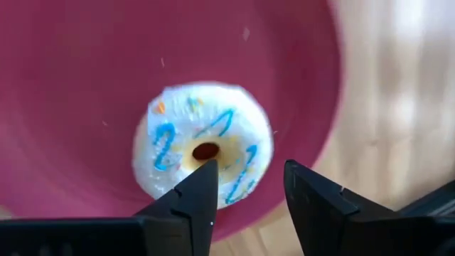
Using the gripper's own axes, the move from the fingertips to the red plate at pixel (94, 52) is 0.084 m to the left, 0.051 m up and 0.034 m forward.
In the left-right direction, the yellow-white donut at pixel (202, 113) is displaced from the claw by 0.024 m to the left.
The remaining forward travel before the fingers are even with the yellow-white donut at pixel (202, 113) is 0.012 m.
